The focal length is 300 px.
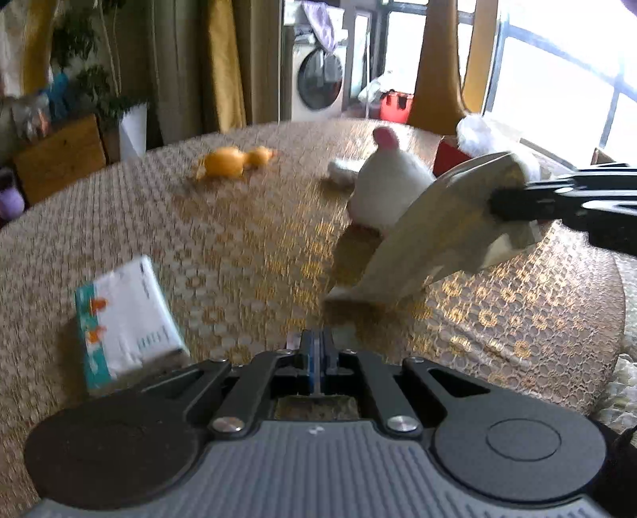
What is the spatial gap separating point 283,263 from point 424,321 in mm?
136

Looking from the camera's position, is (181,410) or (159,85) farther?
(159,85)

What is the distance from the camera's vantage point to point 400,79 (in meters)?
2.336

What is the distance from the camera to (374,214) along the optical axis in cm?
28.3

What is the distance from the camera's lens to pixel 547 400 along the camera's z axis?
0.547ft

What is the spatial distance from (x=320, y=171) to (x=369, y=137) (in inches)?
7.90

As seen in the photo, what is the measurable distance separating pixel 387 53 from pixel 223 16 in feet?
5.948

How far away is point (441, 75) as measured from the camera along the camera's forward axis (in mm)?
739

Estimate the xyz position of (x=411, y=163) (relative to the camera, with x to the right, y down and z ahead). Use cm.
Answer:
(9.4, -9.9, 27.0)

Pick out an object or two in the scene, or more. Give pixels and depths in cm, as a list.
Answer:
- yellow duck toy [231, 161]: 39.2 cm
- tissue sheet [418, 247]: 17.4 cm
- wrapped tissue pack [123, 318]: 18.9 cm
- white plush toy [388, 191]: 26.7 cm

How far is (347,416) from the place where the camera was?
0.568 ft

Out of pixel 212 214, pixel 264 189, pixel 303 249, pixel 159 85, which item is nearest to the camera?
pixel 303 249

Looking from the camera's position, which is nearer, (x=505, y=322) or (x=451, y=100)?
(x=505, y=322)

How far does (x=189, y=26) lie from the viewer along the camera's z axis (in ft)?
3.521

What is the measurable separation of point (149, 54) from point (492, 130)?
1723 millimetres

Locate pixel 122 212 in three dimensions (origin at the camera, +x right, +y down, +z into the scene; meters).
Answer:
(-0.261, -0.070, 0.335)

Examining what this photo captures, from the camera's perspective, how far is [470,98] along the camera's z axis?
89.2 cm

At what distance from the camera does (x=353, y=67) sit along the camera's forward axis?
2.097m
